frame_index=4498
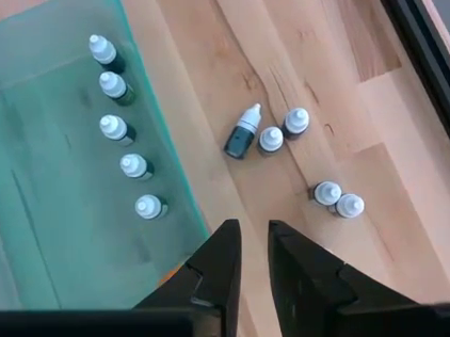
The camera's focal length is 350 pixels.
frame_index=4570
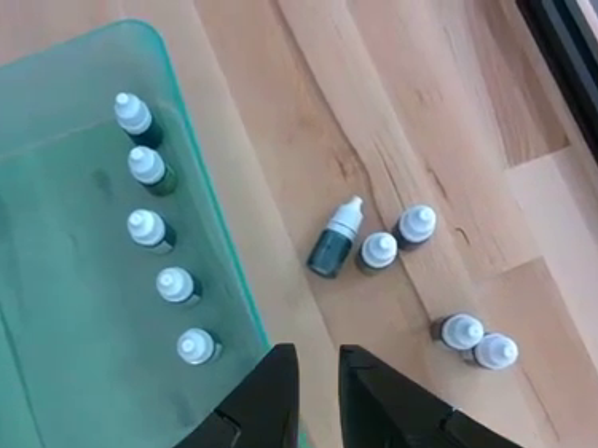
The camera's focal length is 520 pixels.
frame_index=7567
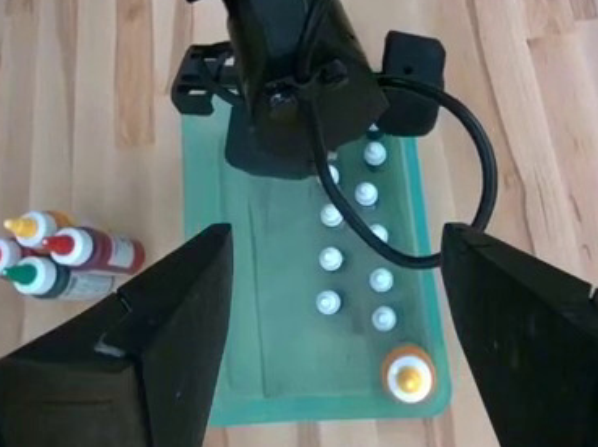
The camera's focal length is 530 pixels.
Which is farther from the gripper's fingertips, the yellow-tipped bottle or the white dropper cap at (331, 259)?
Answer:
yellow-tipped bottle
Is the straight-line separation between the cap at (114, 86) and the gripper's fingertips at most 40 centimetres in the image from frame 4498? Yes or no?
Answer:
Yes
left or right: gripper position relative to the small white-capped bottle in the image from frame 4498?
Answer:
right
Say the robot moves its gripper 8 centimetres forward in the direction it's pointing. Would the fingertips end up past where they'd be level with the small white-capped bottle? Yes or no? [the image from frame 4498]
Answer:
No
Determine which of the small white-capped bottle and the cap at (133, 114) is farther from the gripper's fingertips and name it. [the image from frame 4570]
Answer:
cap
